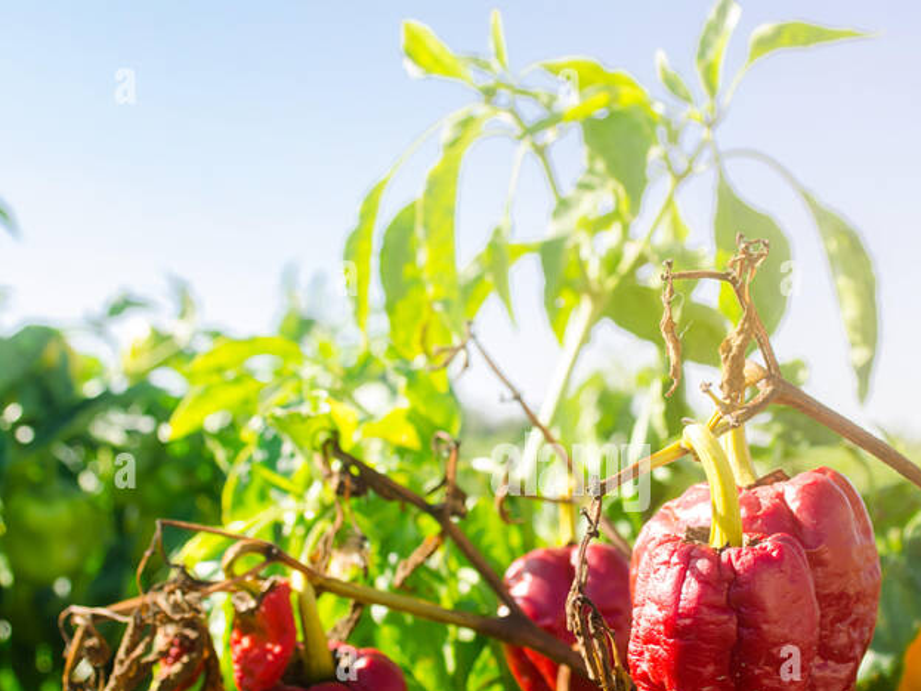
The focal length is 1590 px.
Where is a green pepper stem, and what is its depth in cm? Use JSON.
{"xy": [719, 486], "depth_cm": 44.4}
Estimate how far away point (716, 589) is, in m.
0.44
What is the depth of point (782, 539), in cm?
44.5
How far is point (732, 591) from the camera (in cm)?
44.3
